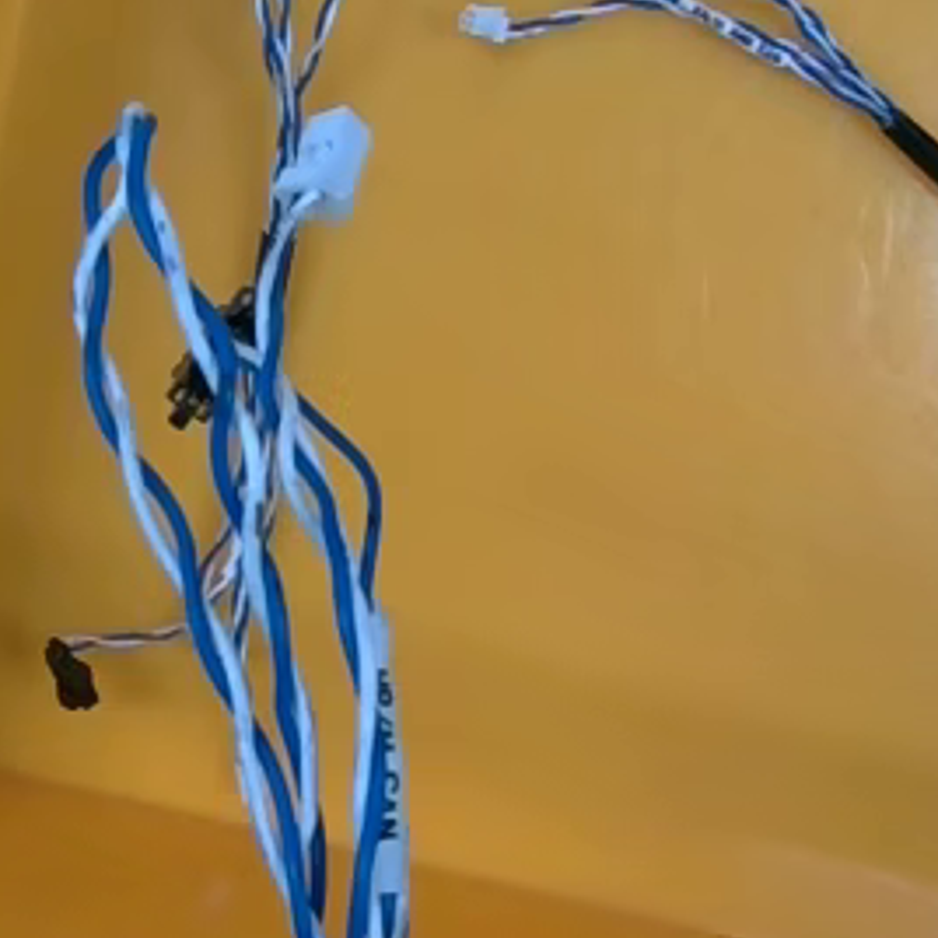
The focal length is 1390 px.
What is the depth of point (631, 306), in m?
0.263
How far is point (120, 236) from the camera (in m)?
0.256
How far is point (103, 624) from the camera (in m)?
0.275
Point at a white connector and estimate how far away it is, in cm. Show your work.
Position in the image: (330, 159)
Edges: (312, 198), (356, 114)
Apparent size = √((356 - 312)² + (198 - 114)²) = 95 px
True size ≈ 1.7 cm
Depth = focal length · true size / apparent size = 1390 · 1.7 / 95 = 24.9 cm
